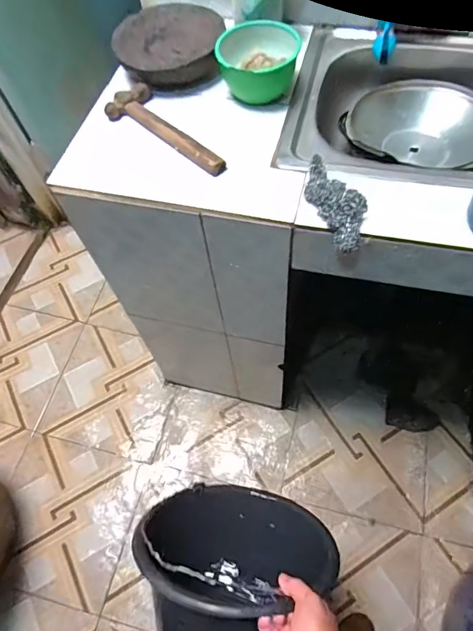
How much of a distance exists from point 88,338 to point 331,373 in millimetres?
870

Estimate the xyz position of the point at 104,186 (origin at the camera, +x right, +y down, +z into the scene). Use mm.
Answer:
(-207, -202, 672)

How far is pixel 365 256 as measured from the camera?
621 mm

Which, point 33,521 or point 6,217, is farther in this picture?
point 6,217

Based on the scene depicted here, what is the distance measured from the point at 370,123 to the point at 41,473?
1319 mm

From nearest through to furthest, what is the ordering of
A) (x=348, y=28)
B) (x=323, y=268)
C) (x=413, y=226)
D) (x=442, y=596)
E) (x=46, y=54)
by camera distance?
(x=413, y=226), (x=323, y=268), (x=348, y=28), (x=442, y=596), (x=46, y=54)

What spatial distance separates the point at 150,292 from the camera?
35.18 inches

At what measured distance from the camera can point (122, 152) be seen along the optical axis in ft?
2.316

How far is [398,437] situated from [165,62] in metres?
1.164

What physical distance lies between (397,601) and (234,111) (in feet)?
4.109

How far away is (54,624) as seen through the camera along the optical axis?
113.7cm

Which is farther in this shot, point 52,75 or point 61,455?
point 52,75

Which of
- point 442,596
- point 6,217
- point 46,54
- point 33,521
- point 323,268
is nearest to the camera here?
point 323,268

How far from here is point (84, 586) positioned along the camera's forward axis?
46.69 inches

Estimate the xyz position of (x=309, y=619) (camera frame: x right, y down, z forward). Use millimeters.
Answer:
(81, 338, 478)

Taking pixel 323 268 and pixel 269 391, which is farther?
pixel 269 391

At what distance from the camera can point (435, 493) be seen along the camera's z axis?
4.040ft

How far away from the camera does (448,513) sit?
120.2cm

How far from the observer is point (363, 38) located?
0.808 m

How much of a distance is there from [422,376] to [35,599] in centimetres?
128.3

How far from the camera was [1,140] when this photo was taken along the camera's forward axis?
141.6cm

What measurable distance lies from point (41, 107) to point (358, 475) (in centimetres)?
161.5

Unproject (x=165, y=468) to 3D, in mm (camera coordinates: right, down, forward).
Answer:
(-222, 475, 1336)
